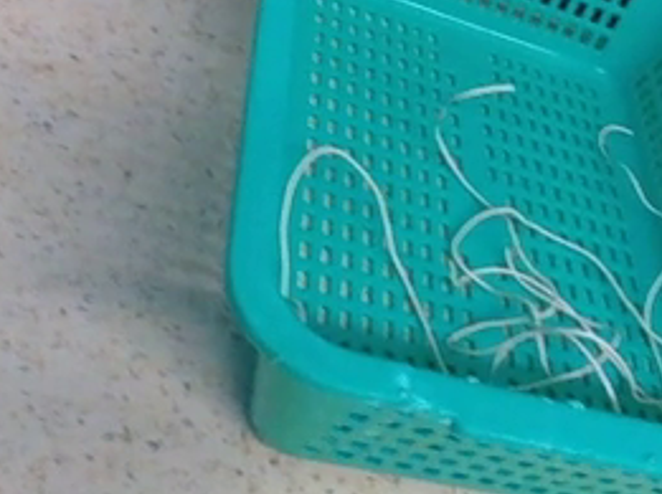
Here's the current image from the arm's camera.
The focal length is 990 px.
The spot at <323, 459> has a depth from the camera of 34.0 cm.
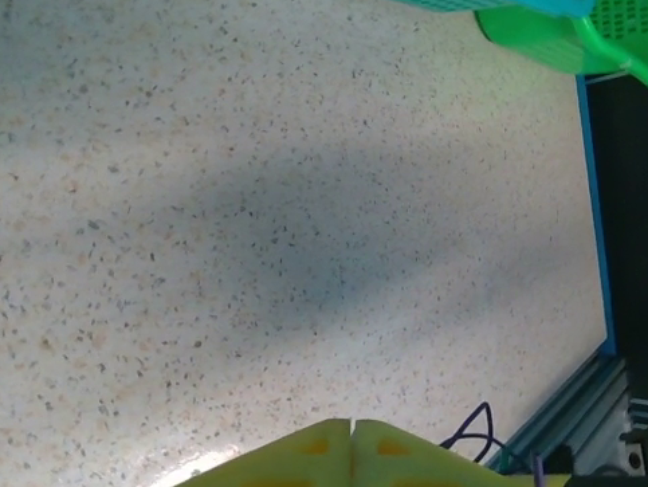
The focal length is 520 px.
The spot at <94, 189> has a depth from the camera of 22.8 cm.
